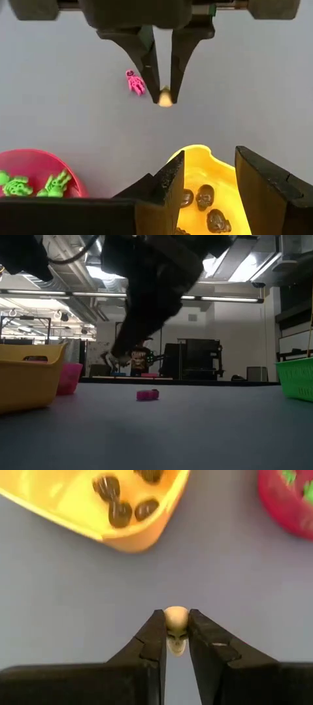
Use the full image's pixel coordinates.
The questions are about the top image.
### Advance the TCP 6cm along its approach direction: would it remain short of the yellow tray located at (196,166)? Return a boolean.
true

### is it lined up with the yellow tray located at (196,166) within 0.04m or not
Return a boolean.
false

